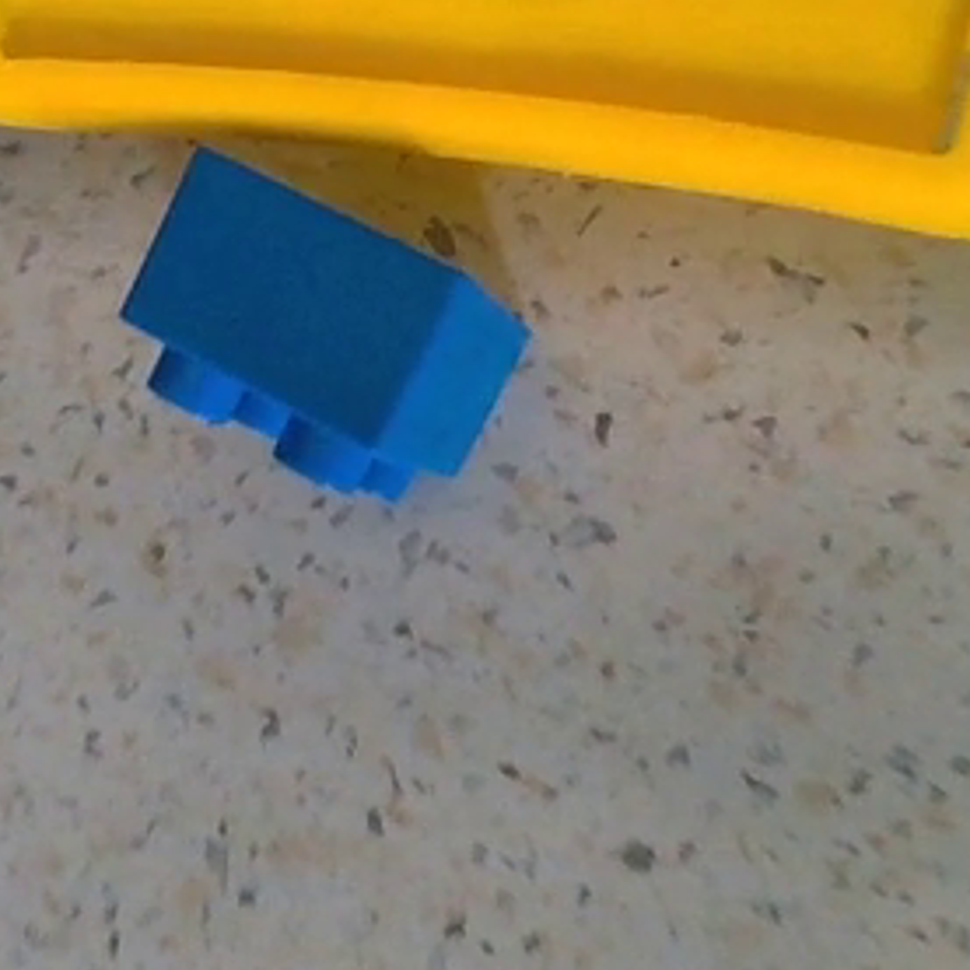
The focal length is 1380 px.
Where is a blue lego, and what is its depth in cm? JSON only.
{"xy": [309, 330], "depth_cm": 13.1}
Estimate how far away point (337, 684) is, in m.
0.164
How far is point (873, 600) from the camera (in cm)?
14.7
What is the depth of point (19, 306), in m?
0.176
